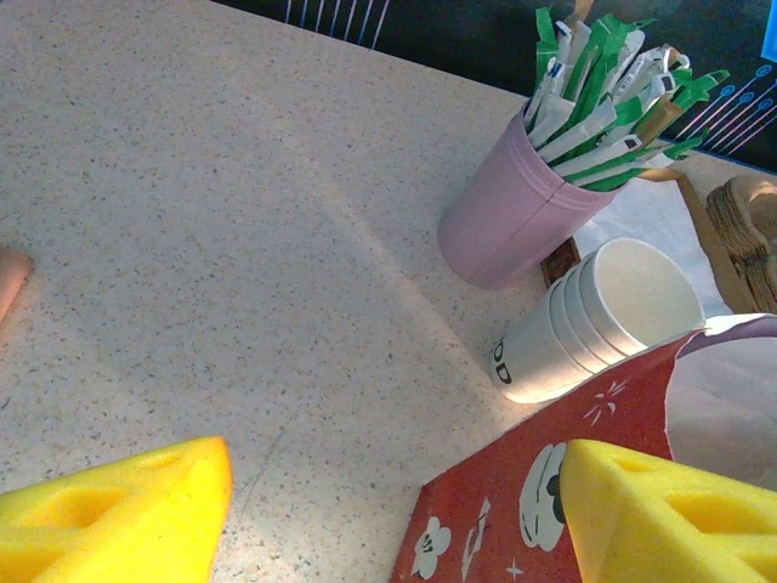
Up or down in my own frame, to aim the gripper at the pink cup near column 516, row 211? down
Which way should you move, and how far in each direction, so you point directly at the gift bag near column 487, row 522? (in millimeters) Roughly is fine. 43 mm right, 121 mm down
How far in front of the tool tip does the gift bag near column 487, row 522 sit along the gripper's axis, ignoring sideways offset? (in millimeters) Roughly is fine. ~78 mm
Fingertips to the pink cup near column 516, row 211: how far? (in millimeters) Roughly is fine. ~319 mm
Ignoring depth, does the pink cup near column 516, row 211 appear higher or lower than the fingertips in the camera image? higher
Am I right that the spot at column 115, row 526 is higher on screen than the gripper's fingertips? no
